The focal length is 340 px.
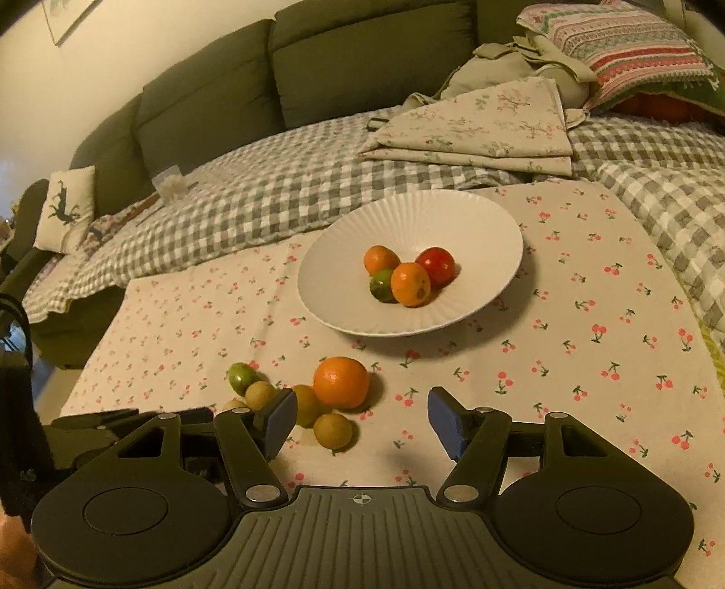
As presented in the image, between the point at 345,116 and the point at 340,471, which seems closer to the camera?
the point at 340,471

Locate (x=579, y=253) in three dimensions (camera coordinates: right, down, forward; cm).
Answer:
(20.2, -5.7, 26.8)

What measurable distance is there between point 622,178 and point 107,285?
3.067 feet

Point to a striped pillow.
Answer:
(625, 50)

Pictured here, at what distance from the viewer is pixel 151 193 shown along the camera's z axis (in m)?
1.041

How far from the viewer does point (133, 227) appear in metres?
0.728

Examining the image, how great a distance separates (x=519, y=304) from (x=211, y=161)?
967 mm

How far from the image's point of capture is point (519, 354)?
236 millimetres

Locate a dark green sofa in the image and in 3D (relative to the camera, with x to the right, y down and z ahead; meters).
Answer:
(272,77), at (-0.275, -0.710, 0.812)

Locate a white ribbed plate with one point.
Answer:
(476, 218)

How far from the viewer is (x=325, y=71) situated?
29.38 inches

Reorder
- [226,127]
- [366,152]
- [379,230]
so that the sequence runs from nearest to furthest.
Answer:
[379,230], [366,152], [226,127]

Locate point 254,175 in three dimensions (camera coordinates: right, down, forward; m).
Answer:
(-0.196, -0.249, 0.550)

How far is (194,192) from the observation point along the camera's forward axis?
0.634 m

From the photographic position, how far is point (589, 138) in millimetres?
353

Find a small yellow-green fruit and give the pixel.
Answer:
[333, 431]

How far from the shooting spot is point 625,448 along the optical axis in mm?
153

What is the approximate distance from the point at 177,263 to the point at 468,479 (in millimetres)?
590

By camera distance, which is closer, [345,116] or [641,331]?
[641,331]

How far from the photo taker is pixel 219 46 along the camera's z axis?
2.569 feet

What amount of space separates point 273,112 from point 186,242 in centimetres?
58.8
